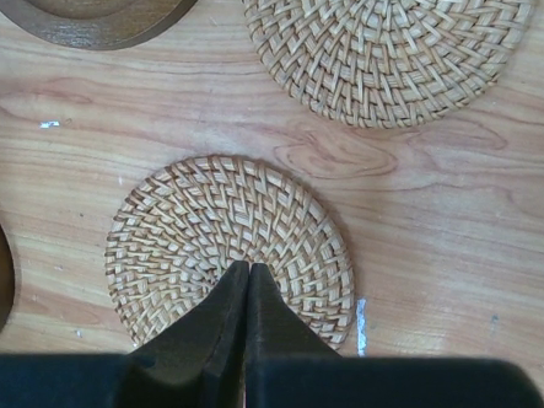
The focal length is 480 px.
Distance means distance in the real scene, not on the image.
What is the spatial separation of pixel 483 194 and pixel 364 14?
7.7 cm

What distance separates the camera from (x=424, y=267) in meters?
0.182

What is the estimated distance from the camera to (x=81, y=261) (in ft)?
0.709

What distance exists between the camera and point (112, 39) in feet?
0.585

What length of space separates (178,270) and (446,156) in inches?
4.64

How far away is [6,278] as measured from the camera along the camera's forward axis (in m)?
0.223

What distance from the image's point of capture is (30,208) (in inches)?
8.48

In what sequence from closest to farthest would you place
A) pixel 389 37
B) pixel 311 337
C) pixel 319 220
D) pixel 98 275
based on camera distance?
pixel 311 337, pixel 389 37, pixel 319 220, pixel 98 275

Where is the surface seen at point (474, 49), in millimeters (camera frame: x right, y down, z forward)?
(68, -51, 160)

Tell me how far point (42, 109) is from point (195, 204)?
78 mm

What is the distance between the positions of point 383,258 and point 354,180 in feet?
0.108

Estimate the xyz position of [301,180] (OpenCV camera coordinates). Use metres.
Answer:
(0.011, -0.009, 0.186)

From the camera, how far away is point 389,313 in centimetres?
19.0

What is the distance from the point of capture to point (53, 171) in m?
0.208

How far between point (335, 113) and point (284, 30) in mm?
35

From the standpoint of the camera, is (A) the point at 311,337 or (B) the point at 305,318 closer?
(A) the point at 311,337

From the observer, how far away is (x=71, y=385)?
0.033m

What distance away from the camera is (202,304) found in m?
0.108

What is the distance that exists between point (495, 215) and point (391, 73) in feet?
0.209

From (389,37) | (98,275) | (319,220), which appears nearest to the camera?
(389,37)

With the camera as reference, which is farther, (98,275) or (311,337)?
(98,275)

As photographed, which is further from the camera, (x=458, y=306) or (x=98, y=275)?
(x=98, y=275)

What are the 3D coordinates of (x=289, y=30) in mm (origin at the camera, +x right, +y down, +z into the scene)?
(6, -62, 172)
